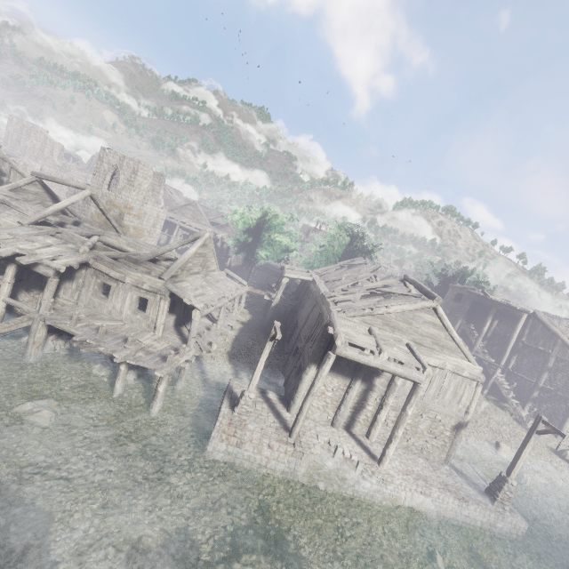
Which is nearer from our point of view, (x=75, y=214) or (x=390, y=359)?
(x=390, y=359)

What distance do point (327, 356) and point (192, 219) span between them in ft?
127

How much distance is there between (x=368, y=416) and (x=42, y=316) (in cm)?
1762

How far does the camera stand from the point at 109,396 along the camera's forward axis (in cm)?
1389

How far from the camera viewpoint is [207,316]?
22000mm

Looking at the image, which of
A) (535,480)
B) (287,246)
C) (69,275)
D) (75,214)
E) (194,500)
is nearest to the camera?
(194,500)

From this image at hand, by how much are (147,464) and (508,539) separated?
56.0 feet

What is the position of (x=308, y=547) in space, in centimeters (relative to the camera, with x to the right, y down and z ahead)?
(87, 939, 1016)

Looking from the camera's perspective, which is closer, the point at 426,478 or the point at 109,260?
the point at 426,478

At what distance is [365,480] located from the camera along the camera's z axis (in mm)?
13133

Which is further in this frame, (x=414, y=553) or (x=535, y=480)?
(x=535, y=480)

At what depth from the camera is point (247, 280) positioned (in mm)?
36438

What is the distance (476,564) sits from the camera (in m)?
11.8

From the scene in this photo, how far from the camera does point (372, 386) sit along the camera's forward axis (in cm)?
1552

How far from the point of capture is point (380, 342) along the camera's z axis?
44.9 feet

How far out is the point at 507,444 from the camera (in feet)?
69.6

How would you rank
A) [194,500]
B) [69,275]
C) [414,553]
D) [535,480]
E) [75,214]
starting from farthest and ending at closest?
[75,214], [535,480], [69,275], [414,553], [194,500]

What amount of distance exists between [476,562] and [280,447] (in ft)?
30.4

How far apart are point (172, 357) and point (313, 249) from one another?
22792mm

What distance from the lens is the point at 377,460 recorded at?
46.6 feet

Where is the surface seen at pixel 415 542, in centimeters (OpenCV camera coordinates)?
(544, 1071, 1180)

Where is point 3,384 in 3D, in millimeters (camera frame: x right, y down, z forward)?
(-12371, 4397, 12508)

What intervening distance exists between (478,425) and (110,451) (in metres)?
25.3
